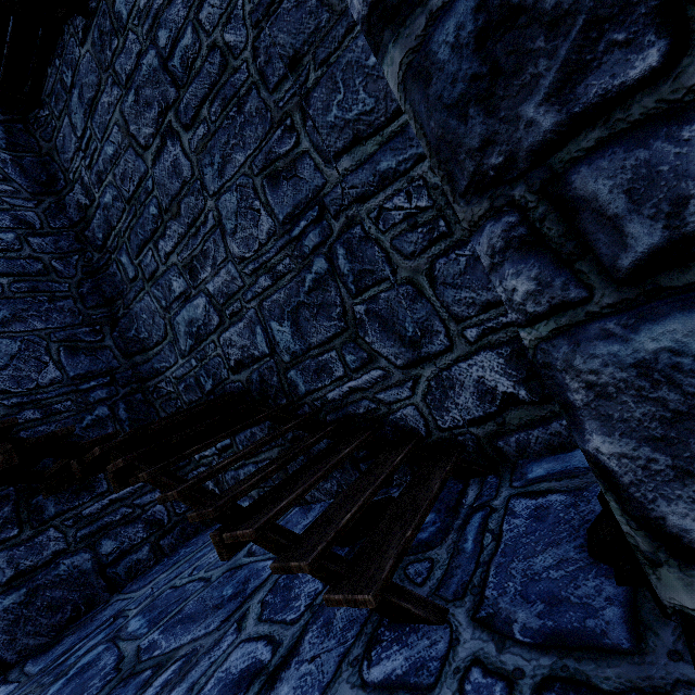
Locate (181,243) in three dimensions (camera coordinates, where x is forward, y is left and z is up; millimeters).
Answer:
(4590, 2187, 1370)

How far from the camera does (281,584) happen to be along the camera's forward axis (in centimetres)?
271

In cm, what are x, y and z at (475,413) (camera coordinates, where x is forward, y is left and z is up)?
(295, -108, -56)

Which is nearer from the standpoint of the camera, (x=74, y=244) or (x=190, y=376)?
(x=190, y=376)

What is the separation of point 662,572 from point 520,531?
3.06 feet

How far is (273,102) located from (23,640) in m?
6.30

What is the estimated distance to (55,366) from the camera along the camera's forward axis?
502cm

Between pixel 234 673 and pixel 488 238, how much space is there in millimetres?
2634

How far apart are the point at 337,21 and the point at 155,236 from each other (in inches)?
136

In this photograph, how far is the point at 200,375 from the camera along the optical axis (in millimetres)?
4965

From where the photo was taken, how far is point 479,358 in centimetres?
284

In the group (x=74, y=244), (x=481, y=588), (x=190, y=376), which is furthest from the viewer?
(x=74, y=244)

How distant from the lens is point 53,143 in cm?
588

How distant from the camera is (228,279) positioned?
4.25 metres

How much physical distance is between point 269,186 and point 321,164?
0.69m

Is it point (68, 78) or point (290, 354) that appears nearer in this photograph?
point (290, 354)

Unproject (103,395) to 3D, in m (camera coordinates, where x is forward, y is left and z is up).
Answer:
(5.32, 3.73, -0.74)

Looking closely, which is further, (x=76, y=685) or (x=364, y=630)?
(x=76, y=685)

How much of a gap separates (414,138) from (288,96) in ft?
4.63

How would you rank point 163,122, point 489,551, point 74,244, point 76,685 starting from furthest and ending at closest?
point 74,244
point 163,122
point 76,685
point 489,551

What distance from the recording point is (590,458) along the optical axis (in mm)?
1216

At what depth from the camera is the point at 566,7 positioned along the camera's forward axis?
951mm

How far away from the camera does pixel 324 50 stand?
302 centimetres
